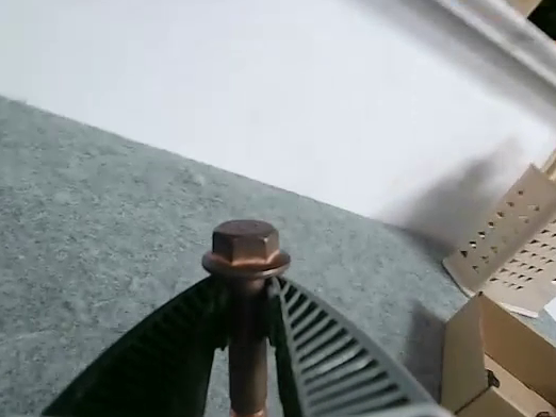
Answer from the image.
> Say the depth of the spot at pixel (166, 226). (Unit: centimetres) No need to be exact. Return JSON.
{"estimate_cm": 37}
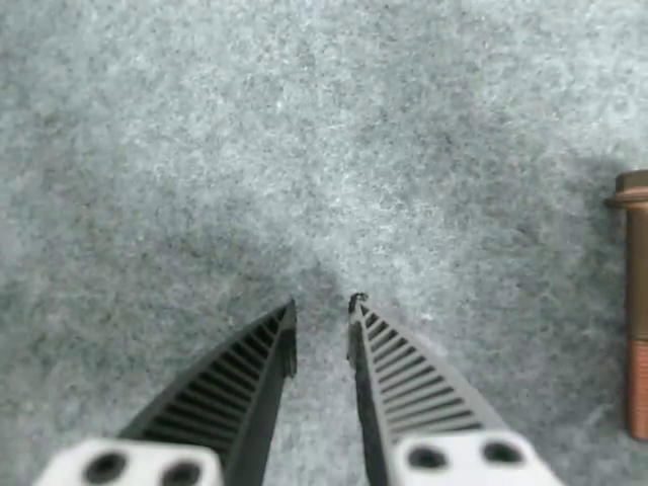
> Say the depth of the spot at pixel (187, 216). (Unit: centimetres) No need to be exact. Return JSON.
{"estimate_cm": 14}
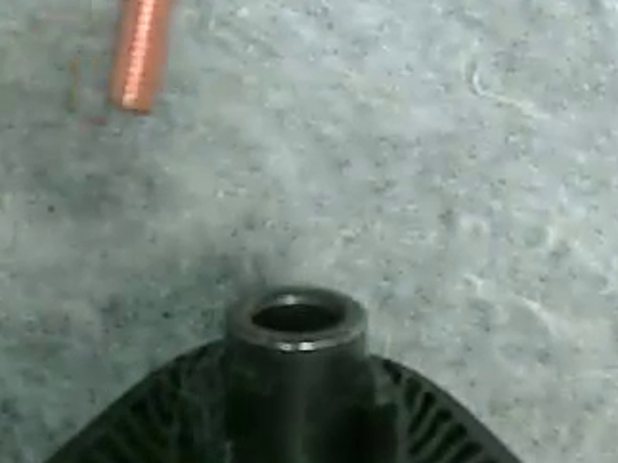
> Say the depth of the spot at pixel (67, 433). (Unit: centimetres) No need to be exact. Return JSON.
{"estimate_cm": 15}
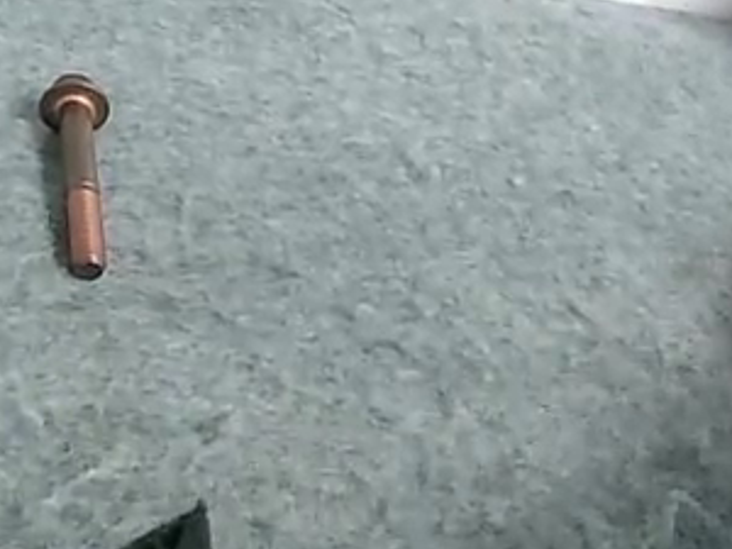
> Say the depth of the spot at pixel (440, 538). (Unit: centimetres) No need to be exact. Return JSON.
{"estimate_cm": 27}
